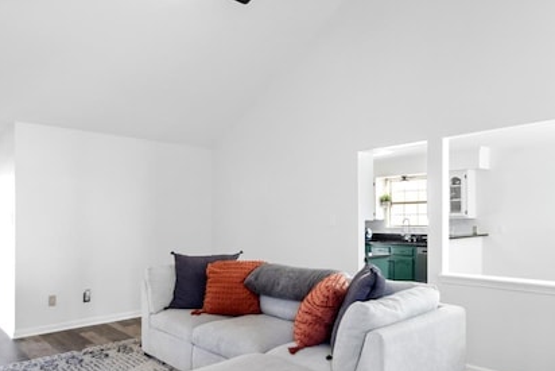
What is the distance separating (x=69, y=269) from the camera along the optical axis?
4.83 metres

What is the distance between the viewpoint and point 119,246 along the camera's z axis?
17.3ft

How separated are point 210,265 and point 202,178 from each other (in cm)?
277

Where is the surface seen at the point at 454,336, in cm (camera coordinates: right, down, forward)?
(102, 87, 235)

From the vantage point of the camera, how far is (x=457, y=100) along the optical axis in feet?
11.5

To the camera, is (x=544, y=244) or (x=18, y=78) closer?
(x=18, y=78)

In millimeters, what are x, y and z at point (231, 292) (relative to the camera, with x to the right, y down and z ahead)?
(-368, 853, 3326)

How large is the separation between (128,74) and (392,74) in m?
2.64

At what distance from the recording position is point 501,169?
6.15 m

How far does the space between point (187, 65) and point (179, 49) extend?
0.89 feet

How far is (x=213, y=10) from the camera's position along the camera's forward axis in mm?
4107

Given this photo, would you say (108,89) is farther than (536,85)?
Yes

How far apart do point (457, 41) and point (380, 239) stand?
3840 mm

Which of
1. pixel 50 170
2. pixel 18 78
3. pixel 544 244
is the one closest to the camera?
pixel 18 78

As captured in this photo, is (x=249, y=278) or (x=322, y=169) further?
(x=322, y=169)

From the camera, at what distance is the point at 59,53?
3942 mm

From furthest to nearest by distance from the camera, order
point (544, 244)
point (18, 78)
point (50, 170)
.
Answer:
1. point (544, 244)
2. point (50, 170)
3. point (18, 78)

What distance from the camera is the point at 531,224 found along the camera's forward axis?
19.1 feet

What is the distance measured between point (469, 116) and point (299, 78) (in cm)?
217

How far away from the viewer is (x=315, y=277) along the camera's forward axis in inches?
118

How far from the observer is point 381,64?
4.15m

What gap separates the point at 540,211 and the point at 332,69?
141 inches

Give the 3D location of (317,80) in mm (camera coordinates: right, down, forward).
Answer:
(447, -1155, 4834)
